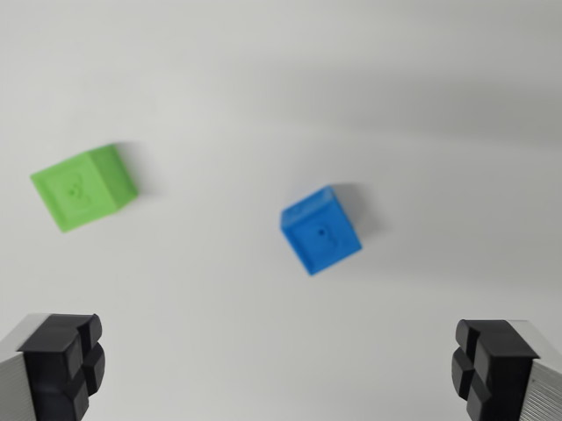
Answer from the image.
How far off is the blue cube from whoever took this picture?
The camera sees the blue cube at a depth of 38.6 centimeters.
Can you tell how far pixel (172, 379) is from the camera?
The camera is separated from pixel (172, 379) by 48.2 centimeters.
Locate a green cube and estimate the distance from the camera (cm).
(85, 187), 37.6 centimeters
